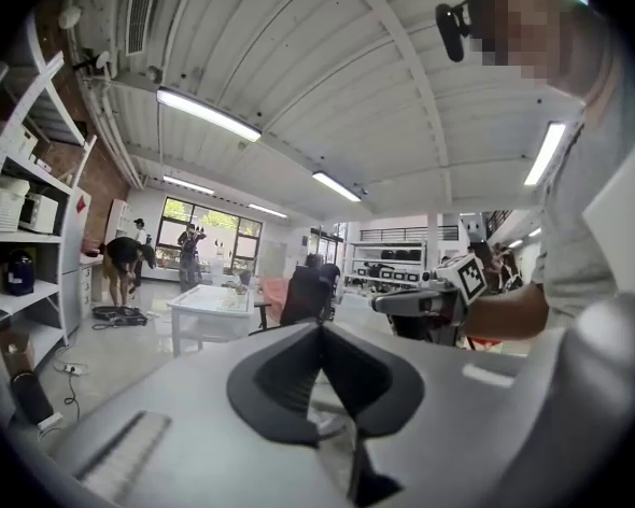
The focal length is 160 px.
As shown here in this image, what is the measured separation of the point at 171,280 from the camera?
3906 mm

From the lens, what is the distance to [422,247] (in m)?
2.917

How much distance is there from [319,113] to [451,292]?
2170 millimetres

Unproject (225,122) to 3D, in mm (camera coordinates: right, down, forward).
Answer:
(-983, -1389, 1255)

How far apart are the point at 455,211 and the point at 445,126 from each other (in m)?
2.316

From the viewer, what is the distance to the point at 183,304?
3.061 ft

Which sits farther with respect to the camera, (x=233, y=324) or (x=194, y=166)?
(x=194, y=166)

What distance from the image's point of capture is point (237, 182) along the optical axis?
133.80 inches

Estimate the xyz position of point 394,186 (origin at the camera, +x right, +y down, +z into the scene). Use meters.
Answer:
(1.590, -1.367, 2.975)

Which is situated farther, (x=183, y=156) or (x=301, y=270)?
(x=183, y=156)

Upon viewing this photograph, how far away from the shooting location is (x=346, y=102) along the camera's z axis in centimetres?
132.7

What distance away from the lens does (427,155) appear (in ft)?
6.201

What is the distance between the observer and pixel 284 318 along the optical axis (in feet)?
5.558

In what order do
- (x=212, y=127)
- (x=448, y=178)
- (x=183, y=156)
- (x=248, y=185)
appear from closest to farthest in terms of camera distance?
(x=212, y=127)
(x=448, y=178)
(x=183, y=156)
(x=248, y=185)

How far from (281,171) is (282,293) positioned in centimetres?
231.6

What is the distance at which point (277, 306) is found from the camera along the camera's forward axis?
244.0 centimetres

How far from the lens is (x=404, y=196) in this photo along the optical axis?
10.847ft

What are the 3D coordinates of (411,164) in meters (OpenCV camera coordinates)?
(1.544, -1.442, 2.185)

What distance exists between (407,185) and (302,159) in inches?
82.89

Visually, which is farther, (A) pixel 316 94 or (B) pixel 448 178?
(B) pixel 448 178

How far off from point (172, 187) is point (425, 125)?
6144 millimetres

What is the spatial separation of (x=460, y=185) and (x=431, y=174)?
0.769 meters

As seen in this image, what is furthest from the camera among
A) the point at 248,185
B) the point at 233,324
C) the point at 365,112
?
the point at 248,185
